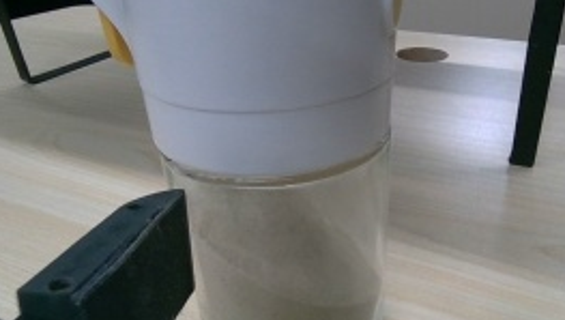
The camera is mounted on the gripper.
### Tell me the distance from the camera to the jar at x=276, y=278.
11.2 centimeters

### how far is pixel x=555, y=110 from the jar at x=276, y=278 in real life
27.9 centimeters

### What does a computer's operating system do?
It manages the computer's hardware and lets other programs run on it.

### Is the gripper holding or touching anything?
Possibly the clear container, but contact isn't clear

### Which is further into the scene, pixel x=555, y=110 or pixel x=284, y=149?
pixel x=555, y=110

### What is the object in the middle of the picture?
It is a clear container with a large pale white or grey top.

### Range to pixel x=312, y=13?
8.3 centimeters

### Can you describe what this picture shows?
A clear container with a pale top stands on a light wood-grain surface, with a dark gripper finger at the lower left and dark metal legs or frames behind.

